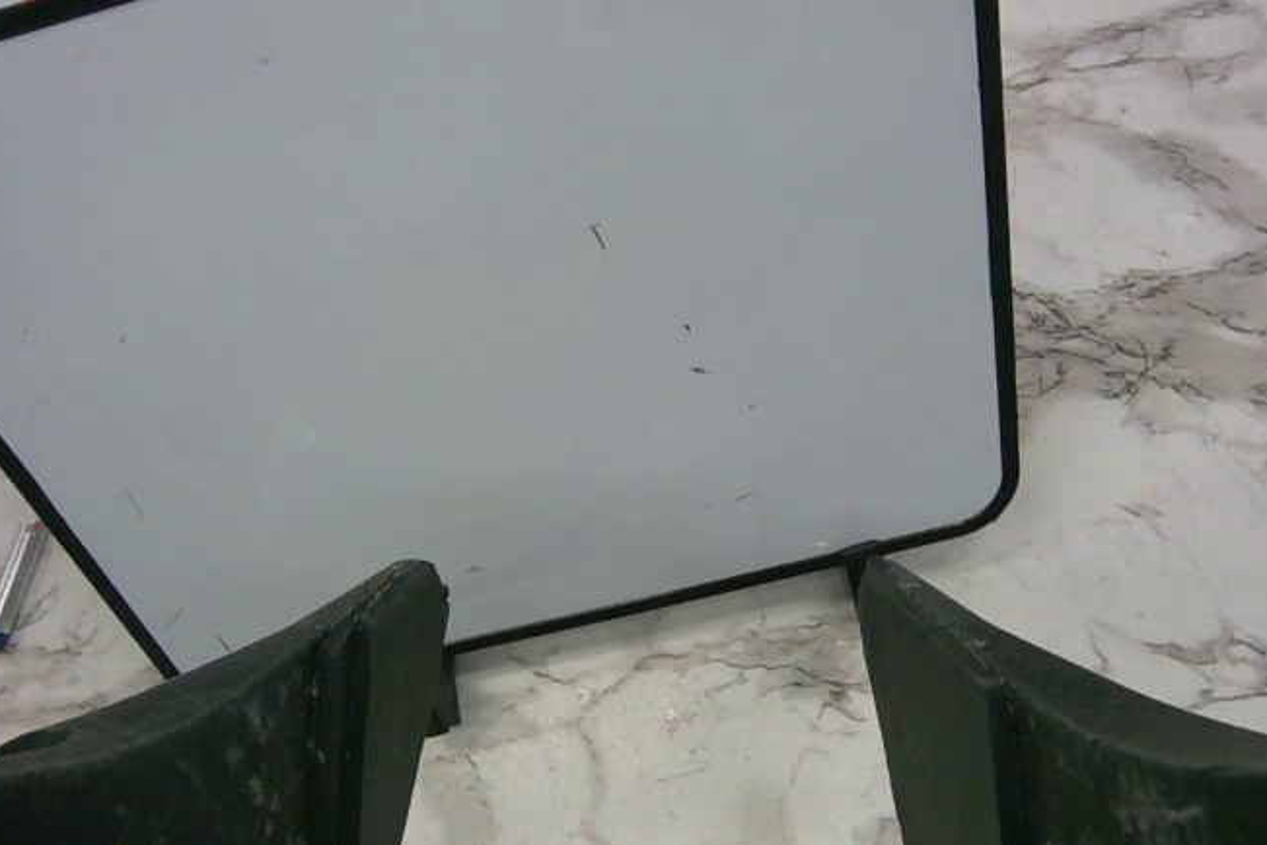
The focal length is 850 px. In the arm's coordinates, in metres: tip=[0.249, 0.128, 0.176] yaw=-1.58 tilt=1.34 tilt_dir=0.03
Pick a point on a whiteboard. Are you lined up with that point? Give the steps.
Whiteboard: at (487, 287)
Where the gripper would land if lowered vertically: (737, 735)
Error right in the image ≈ -0.053 m
Error up in the image ≈ 0.098 m
Image right, in the arm's axes = (cos(yaw), sin(yaw)) = (cos(-1.58), sin(-1.58)) = (-0.009, -1.000)
Image up, in the arm's axes = (-sin(yaw), cos(yaw)) = (1.000, -0.009)
Move = error right * image right + error up * image up = -0.053 * (-0.009, -1.000) + 0.098 * (1.000, -0.009) = (0.098, 0.052) m
Goal = tip + move = (0.249, 0.128) + (0.098, 0.052) = (0.347, 0.180) m
Distance to move = sqrt(0.098^2 + 0.052^2) = 0.111 m
Lined up (within 0.02 m)? 0.111 >= 0.02, so no
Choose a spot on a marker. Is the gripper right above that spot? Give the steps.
Marker: at (4, 604)
Where the gripper would land if lowered vertically: (737, 735)
Error right in the image ≈ -0.307 m
Error up in the image ≈ 0.058 m
Image right, in the arm's axes = (cos(yaw), sin(yaw)) = (cos(-1.58), sin(-1.58)) = (-0.009, -1.000)
Image up, in the arm's axes = (-sin(yaw), cos(yaw)) = (1.000, -0.009)
Move = error right * image right + error up * image up = -0.307 * (-0.009, -1.000) + 0.058 * (1.000, -0.009) = (0.061, 0.306) m
Goal = tip + move = (0.249, 0.128) + (0.061, 0.306) = (0.310, 0.434) m
Distance to move = sqrt(0.061^2 + 0.306^2) = 0.312 m
Lined up (within 0.02 m)? 0.312 >= 0.02, so no
